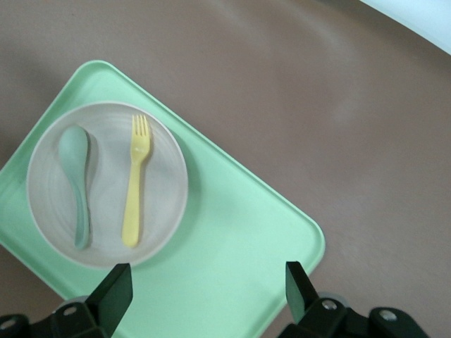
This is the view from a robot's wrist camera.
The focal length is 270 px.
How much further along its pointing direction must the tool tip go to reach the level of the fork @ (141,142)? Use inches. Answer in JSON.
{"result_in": 6.8}
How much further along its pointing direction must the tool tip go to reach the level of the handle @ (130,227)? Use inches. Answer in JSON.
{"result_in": 6.5}
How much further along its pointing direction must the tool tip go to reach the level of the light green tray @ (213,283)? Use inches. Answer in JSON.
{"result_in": 6.0}
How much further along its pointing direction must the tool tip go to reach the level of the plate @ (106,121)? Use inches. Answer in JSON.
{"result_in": 7.2}
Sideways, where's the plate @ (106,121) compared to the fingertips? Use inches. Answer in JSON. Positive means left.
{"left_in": 5.3}
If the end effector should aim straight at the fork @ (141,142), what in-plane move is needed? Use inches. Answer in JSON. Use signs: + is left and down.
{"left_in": 3.5, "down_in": -2.9}
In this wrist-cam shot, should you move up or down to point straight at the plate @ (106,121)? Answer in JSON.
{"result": "up"}
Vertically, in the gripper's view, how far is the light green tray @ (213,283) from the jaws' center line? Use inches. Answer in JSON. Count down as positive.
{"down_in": 3.7}
